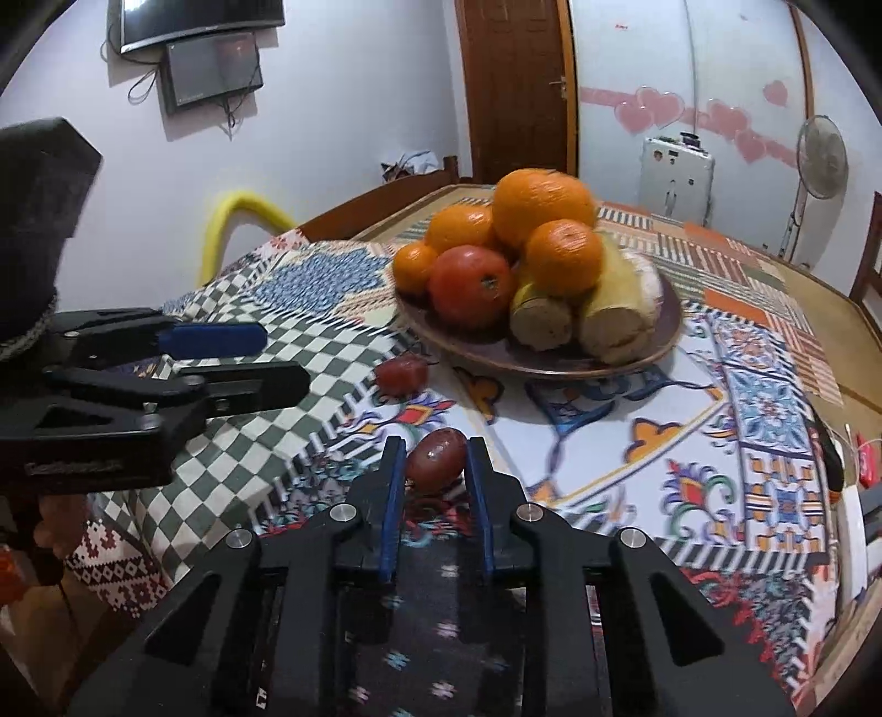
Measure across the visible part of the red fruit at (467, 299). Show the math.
True size ≈ 4.6 cm
Endpoints: (459, 328), (483, 247)
Apparent size = √((483 − 459)² + (328 − 247)²) = 84 px
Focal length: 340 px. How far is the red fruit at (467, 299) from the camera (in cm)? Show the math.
Distance from the camera = focal length × true size / apparent size = 340 × 4.6 / 84 = 18.6 cm
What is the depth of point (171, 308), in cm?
42.2
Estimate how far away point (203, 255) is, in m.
1.02
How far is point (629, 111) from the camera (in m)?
1.24
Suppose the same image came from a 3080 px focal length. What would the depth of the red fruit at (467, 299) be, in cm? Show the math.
Distance from the camera = focal length × true size / apparent size = 3080 × 4.6 / 84 = 168.7 cm
